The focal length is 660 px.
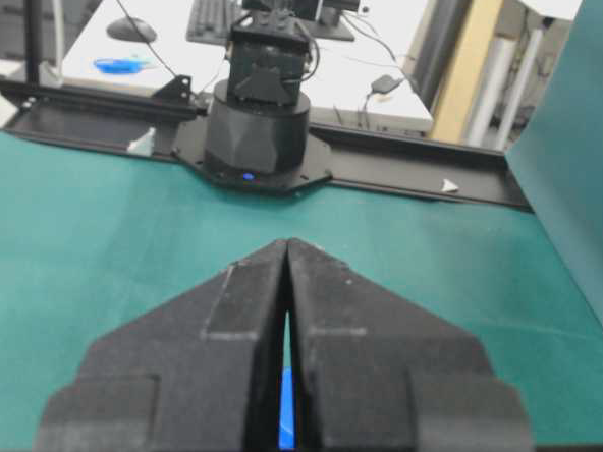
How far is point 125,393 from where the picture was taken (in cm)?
7.8

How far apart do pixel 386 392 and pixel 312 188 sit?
0.73 m

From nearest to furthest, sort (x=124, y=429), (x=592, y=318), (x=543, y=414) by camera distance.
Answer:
(x=124, y=429)
(x=543, y=414)
(x=592, y=318)

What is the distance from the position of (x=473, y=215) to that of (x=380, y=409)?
77.0 centimetres

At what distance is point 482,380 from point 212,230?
24.23 inches

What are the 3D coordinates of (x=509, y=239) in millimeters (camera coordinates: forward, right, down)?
(781, 244, 16)

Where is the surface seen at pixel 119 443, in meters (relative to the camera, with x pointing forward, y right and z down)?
(0.076, -0.021, 0.025)

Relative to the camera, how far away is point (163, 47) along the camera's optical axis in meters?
1.23

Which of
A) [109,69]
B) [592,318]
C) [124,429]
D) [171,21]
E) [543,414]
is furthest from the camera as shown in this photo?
[171,21]

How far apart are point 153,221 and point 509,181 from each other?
513 mm

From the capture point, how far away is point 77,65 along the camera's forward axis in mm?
1073

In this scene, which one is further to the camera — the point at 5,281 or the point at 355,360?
the point at 5,281

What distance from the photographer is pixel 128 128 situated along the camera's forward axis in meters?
0.88

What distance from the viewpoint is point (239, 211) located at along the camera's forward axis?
73.0 cm

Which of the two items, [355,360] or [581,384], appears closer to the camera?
[355,360]

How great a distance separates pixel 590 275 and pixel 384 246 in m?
0.22

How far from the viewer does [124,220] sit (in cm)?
67.2

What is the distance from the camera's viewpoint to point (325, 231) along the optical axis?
0.72m

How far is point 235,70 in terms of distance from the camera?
2.363 ft

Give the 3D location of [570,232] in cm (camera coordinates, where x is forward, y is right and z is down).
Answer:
(74.7, 30.1, 0.7)

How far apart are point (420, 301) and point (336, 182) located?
235 mm

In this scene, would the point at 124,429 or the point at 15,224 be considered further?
the point at 15,224

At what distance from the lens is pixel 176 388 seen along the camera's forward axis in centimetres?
7.9
